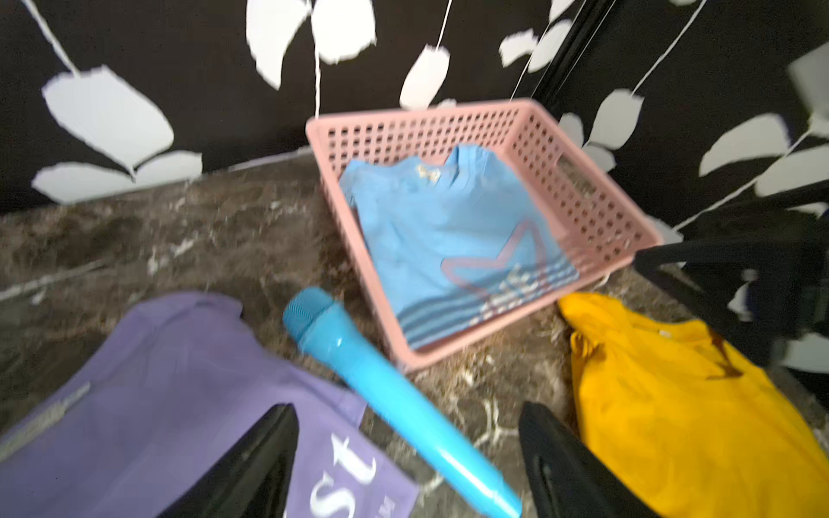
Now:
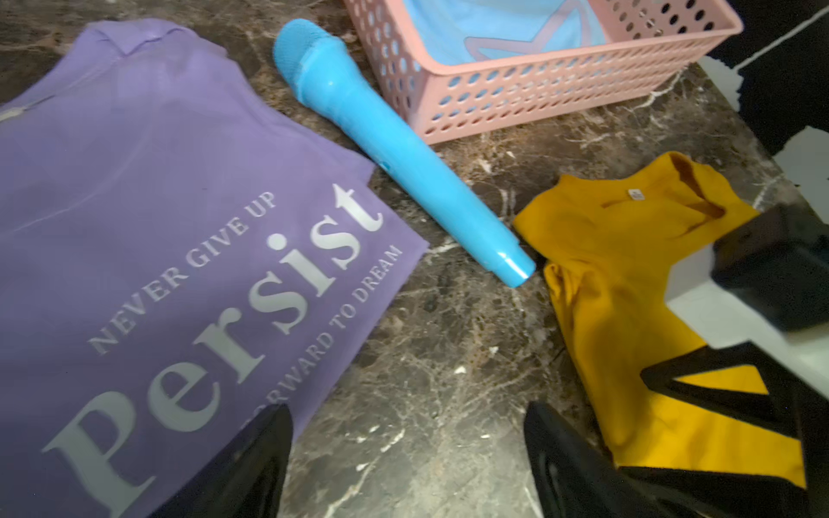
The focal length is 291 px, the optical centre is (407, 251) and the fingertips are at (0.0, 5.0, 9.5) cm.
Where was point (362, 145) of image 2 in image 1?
[358, 392]
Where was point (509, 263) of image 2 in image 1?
[499, 504]
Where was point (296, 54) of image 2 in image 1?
[303, 325]
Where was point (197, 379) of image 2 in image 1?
out of view
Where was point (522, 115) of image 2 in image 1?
[496, 323]
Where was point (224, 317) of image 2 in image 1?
out of view
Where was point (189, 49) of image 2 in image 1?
[211, 319]
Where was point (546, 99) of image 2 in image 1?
[516, 306]
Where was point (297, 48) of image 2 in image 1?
[304, 320]
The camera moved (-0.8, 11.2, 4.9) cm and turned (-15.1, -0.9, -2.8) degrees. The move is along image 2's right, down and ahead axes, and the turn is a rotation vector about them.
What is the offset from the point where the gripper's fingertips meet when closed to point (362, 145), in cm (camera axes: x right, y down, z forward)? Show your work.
Same point in image 1: (358, 392)
Lens distortion: small, but non-square pixels can throw off triangulation
Depth ~ 20.9 cm
Right of the camera ~ -3.2 cm
Down from the camera ~ -7.2 cm
Offset = (right, down, depth) - fingertips = (-3.2, -7.2, 20.9) - (0.0, 5.0, 9.5) = (-3.2, -12.2, 11.4) cm
If I closed now, would that point be between the fingertips? no
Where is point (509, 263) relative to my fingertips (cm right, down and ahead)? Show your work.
Same point in image 1: (499, 504)
Lens distortion: small, but non-square pixels can throw off triangulation
Depth ~ 20.5 cm
Right of the camera = (x - centre x) * depth / focal length = (509 - 407) * 20.5 / 291 = 7.2 cm
Down from the camera = (y - centre y) * depth / focal length = (263 - 251) * 20.5 / 291 = 0.8 cm
Offset = (right, down, depth) - fingertips = (7.2, 0.8, 20.5) - (0.0, 5.0, 9.5) = (7.2, -4.2, 11.0) cm
If I closed now, would that point be between the fingertips? no
